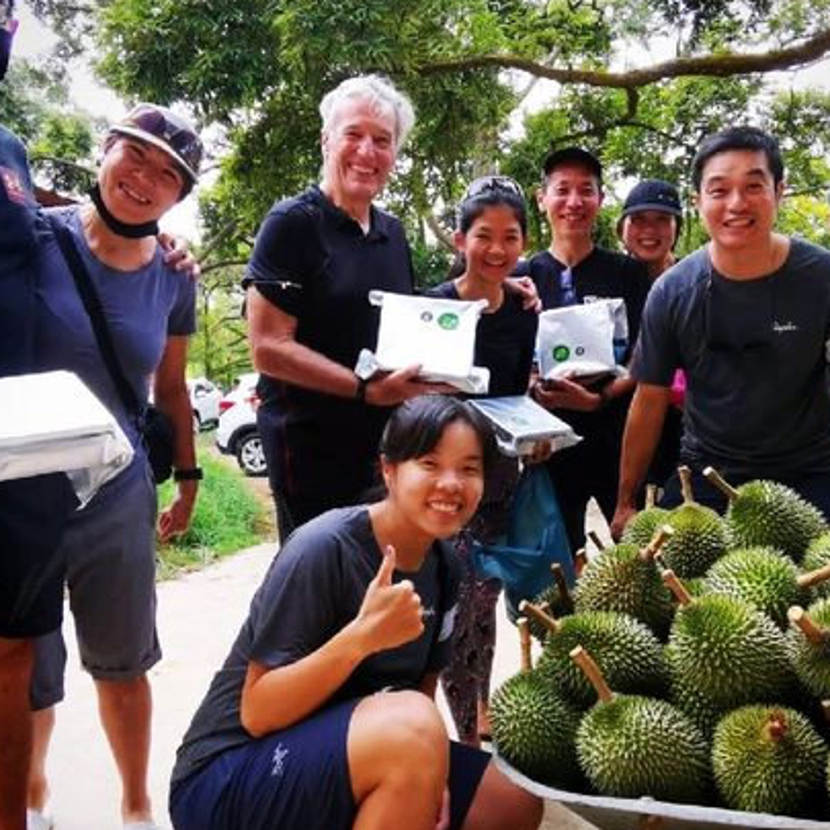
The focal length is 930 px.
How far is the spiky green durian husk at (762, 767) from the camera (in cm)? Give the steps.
Endpoints: (710, 759), (827, 759)
Real size ≈ 18.7 cm
Size in the image = 827 − 710 = 117 px
Distance = focal length × real size / size in the image = 930 × 18.7 / 117 = 148.6 cm
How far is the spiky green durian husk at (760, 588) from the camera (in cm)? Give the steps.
Endpoints: (720, 558), (801, 601)
Real size ≈ 18.3 cm
Size in the image = √((801 − 720)² + (601 − 558)²) = 92 px
Distance = focal length × real size / size in the image = 930 × 18.3 / 92 = 185.0 cm
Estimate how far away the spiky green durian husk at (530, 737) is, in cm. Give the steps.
Endpoints: (536, 670), (536, 782)
Real size ≈ 20.8 cm
Size in the image = 782 − 670 = 112 px
Distance = focal length × real size / size in the image = 930 × 20.8 / 112 = 172.7 cm
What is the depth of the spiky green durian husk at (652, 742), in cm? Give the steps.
Endpoints: (575, 749), (709, 749)
Real size ≈ 22.7 cm
Size in the image = 709 − 575 = 134 px
Distance = focal length × real size / size in the image = 930 × 22.7 / 134 = 157.5 cm
